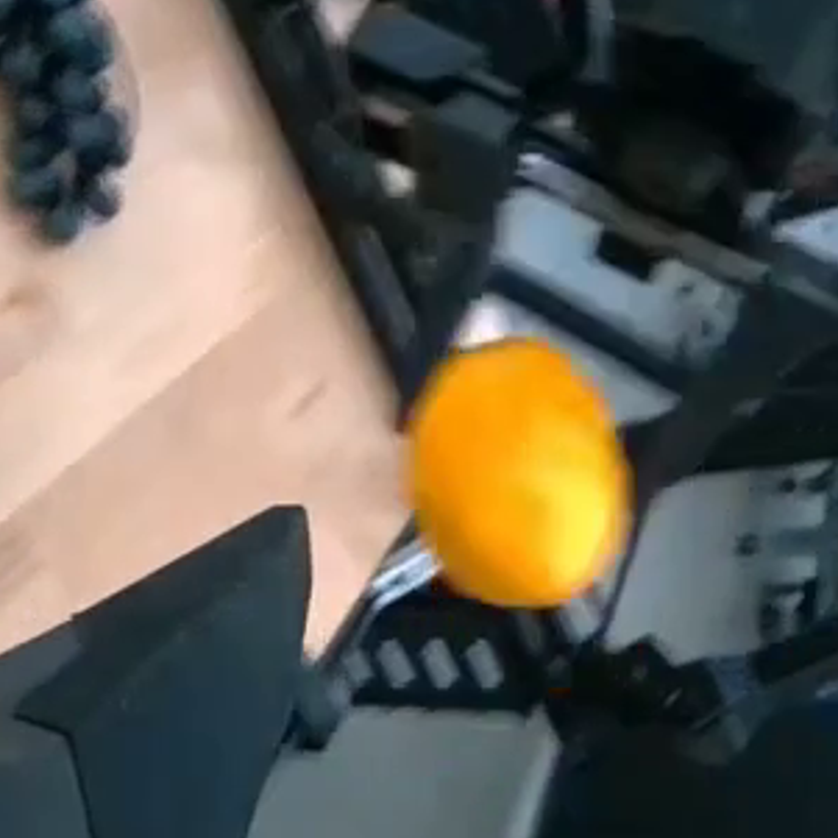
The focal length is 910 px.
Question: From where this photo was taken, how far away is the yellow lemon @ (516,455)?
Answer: 21.0 centimeters

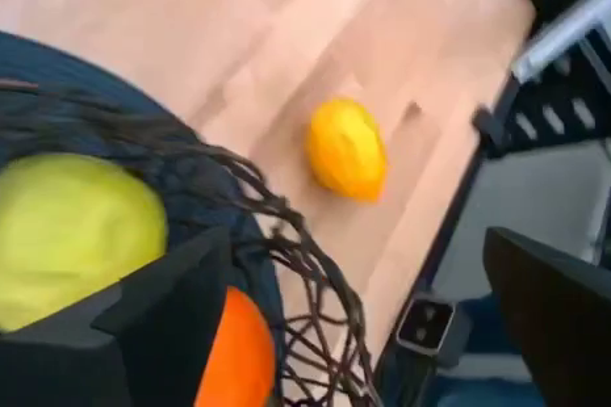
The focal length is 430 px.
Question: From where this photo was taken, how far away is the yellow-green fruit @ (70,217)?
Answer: 15.4 centimeters

